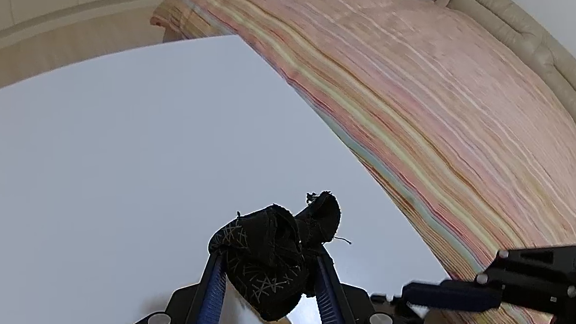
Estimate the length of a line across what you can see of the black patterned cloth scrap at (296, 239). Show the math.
Real size ~ 5.9 cm
Edges: (234, 286), (339, 208)
Apparent size = sqrt((339 - 234)**2 + (286 - 208)**2) = 131 px
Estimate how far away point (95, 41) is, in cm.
109.3
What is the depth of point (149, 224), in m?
0.195
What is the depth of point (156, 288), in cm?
17.2
